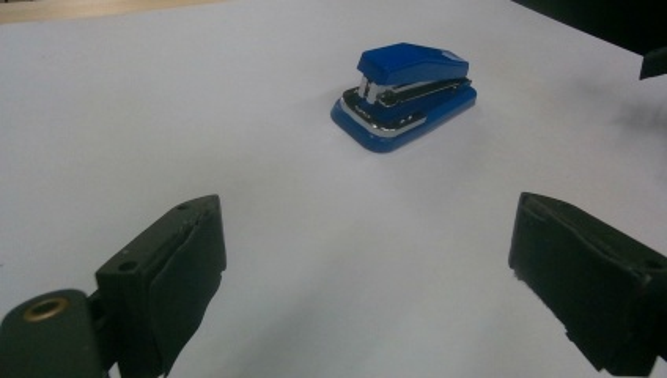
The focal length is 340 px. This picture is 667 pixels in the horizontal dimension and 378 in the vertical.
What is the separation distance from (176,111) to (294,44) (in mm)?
143

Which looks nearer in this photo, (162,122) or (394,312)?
(394,312)

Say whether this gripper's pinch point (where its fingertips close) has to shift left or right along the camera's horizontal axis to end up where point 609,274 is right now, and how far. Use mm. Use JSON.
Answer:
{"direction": "right", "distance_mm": 43}

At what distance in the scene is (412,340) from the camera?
0.153 meters

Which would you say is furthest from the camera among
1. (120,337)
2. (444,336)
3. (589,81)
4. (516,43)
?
(516,43)

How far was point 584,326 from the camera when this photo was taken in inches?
2.76

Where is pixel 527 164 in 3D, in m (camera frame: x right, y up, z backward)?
(0.146, 0.019, -0.256)

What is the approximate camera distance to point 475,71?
35.0 cm

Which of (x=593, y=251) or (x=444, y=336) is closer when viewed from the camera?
(x=593, y=251)

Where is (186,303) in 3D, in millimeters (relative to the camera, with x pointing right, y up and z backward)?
(-32, -25, -74)

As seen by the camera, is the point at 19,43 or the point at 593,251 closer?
the point at 593,251

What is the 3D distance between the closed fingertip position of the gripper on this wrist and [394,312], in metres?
0.072

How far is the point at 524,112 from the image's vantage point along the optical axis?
309 mm

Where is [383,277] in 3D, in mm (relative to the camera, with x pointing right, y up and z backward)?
(25, -45, -172)

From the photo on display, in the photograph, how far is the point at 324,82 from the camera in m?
0.288

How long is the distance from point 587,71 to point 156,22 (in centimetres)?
47.0

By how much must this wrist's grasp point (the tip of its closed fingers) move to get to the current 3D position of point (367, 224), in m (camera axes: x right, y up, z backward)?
(0.009, -0.012, -0.080)

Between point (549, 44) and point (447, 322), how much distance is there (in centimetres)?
43.3

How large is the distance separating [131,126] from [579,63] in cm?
48.1

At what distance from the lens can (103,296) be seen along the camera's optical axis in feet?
0.199

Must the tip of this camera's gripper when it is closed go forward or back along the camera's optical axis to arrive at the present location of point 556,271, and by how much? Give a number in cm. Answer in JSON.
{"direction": "back", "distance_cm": 3.7}

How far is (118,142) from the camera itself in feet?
0.677

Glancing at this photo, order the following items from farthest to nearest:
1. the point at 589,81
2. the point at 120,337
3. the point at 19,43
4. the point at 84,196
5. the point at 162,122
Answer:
the point at 589,81
the point at 19,43
the point at 162,122
the point at 84,196
the point at 120,337

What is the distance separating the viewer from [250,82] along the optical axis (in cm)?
27.2

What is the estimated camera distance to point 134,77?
0.826ft

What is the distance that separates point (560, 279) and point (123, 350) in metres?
0.091

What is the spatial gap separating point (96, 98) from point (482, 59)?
36.4cm
